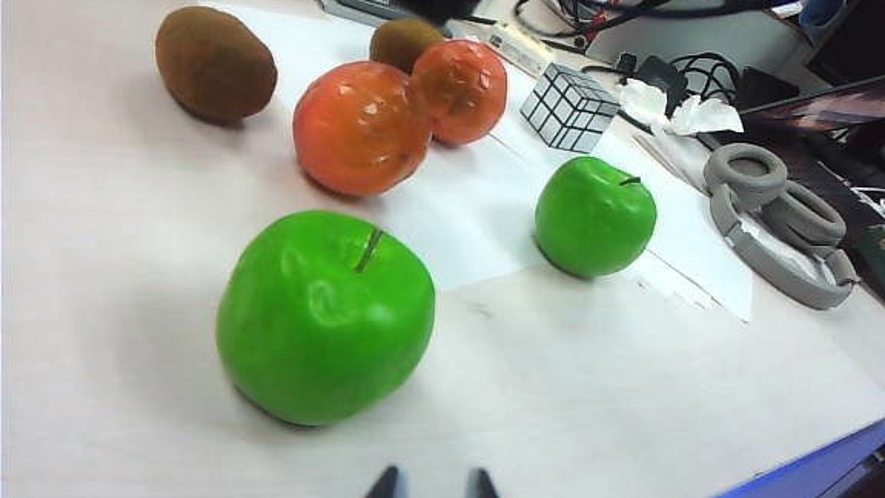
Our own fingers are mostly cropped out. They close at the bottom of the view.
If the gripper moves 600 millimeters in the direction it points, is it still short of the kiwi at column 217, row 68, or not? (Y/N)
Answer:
N
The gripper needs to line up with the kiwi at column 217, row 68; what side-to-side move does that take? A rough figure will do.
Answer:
Left by 6 inches
